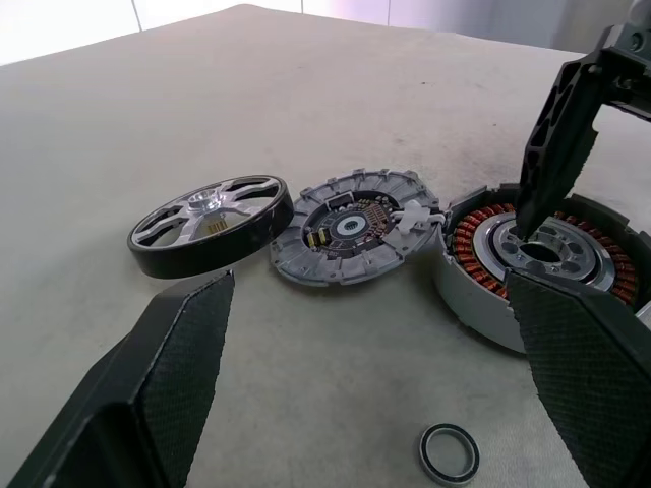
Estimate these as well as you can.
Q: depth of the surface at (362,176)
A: 23.7 cm
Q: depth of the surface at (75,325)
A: 18.4 cm
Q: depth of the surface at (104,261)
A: 21.6 cm
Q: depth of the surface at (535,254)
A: 17.8 cm
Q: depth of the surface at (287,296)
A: 19.0 cm
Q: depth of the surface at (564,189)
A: 16.1 cm
